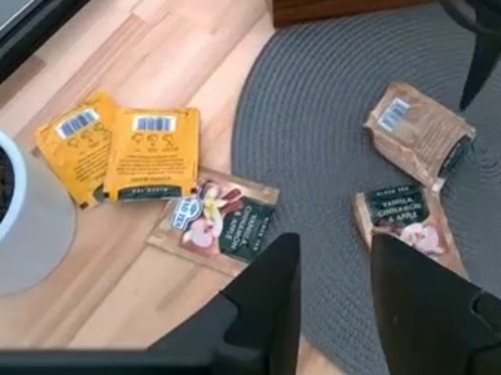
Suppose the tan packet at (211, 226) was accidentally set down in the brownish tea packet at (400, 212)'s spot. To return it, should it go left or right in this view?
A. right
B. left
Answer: B
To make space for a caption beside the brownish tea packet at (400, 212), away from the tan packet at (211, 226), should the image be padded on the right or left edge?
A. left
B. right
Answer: B
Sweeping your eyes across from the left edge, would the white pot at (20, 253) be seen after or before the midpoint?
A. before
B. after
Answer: A
